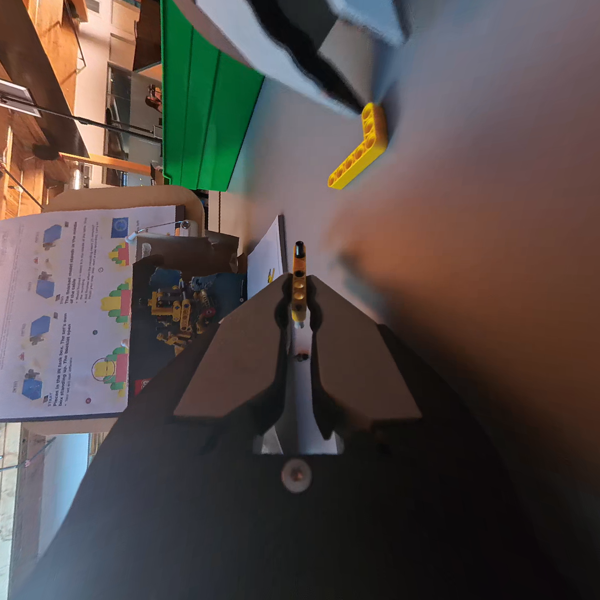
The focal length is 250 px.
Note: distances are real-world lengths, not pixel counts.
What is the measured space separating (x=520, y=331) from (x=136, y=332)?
0.288 meters

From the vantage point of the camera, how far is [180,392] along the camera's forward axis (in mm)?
70

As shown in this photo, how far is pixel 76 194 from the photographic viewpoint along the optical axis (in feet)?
1.228

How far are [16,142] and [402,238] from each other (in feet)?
23.035

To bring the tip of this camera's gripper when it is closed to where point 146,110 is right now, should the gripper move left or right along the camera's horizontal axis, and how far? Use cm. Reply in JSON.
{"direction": "left", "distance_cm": 299.5}

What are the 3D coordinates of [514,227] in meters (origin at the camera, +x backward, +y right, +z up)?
(-0.075, 0.064, 0.021)

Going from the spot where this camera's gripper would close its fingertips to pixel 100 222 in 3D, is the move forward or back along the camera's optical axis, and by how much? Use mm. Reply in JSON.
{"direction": "forward", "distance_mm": 213}

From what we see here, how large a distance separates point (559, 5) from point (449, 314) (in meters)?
0.089

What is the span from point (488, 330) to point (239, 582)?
8.7 cm

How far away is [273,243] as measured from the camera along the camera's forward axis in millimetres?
238

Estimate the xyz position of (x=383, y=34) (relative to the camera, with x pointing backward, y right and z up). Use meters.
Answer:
(-0.097, 0.032, 0.102)

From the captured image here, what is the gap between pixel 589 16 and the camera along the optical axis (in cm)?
6.2

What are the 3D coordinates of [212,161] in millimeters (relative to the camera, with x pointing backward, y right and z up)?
(-385, -135, 212)

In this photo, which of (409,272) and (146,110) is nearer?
(409,272)

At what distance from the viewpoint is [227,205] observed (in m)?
0.450

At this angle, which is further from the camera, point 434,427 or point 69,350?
point 69,350

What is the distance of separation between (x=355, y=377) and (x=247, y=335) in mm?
40

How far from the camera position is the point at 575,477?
0.062 metres

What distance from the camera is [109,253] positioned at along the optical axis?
14.07 inches

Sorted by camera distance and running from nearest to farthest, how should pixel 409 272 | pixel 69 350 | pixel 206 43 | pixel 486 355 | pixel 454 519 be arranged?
pixel 454 519, pixel 486 355, pixel 409 272, pixel 206 43, pixel 69 350

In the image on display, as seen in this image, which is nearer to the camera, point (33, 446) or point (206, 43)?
point (206, 43)

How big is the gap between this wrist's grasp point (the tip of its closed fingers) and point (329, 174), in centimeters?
7.0

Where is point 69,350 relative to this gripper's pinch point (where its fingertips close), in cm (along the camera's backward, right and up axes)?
(-18.1, -30.5, -8.2)

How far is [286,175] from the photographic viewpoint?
8.82 inches

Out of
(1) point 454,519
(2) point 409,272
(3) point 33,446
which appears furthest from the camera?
(3) point 33,446

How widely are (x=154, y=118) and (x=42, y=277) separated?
6.223 m

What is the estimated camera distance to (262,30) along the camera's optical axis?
0.390 ft
